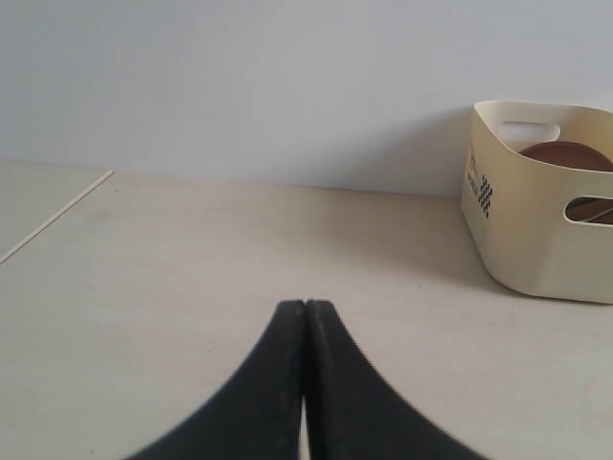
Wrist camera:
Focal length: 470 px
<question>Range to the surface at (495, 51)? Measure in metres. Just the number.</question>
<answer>0.589</answer>
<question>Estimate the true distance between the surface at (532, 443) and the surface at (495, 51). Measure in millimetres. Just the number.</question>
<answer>447</answer>
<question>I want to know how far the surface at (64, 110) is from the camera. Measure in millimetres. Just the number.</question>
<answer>694</answer>
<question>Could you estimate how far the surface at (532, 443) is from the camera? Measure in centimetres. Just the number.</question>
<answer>33.7</answer>
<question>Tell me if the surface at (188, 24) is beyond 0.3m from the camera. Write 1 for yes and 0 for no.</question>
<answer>1</answer>
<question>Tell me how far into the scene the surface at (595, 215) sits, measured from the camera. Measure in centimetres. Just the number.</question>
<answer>45.2</answer>
